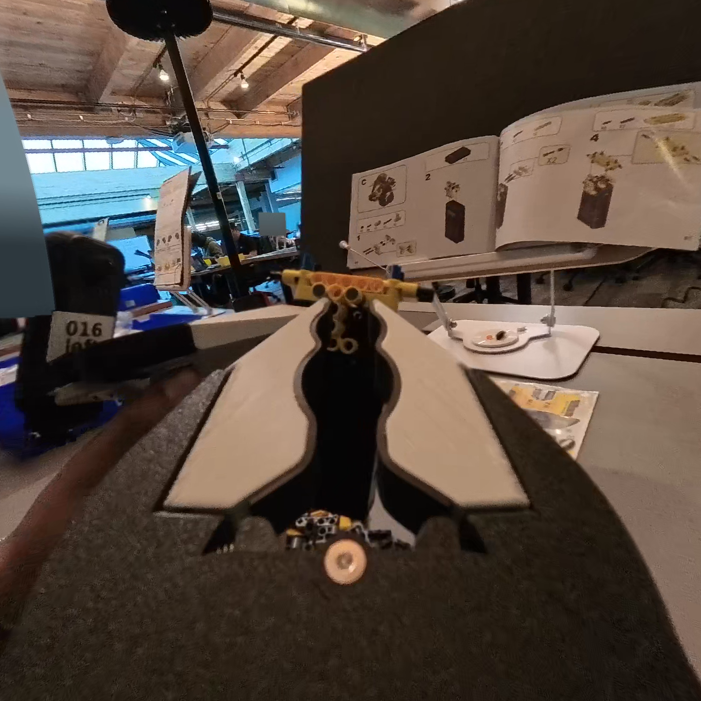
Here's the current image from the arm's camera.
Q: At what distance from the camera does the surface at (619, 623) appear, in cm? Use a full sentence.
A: The surface at (619, 623) appears at a camera distance of 5.0 cm.
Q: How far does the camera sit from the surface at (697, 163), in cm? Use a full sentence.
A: The z-distance from the camera to the surface at (697, 163) is 26.6 cm.
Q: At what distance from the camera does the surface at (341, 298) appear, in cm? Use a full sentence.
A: From the lens, the surface at (341, 298) is about 16.1 cm away.
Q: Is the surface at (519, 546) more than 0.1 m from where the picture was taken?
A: no
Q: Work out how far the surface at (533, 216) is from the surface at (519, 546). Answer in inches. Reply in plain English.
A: Straight-line distance, the surface at (533, 216) to the surface at (519, 546): 13.0 in.
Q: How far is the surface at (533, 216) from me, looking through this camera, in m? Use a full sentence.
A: Seen from the camera, the surface at (533, 216) lies at a depth of 0.317 m.
